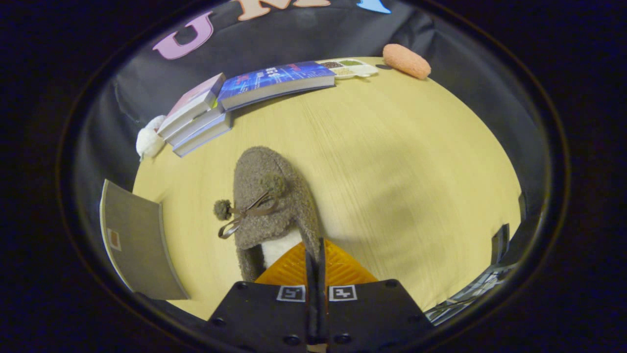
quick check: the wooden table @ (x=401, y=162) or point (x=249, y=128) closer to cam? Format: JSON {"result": "wooden table @ (x=401, y=162)"}
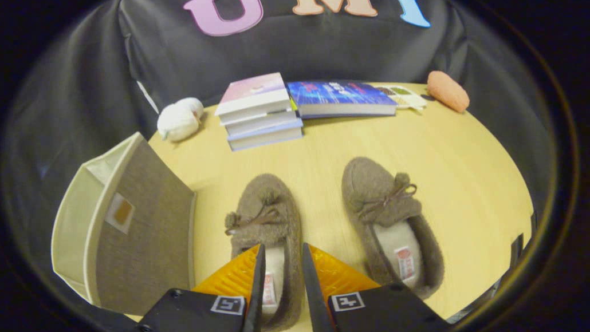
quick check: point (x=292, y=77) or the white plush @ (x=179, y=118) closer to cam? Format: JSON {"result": "white plush @ (x=179, y=118)"}
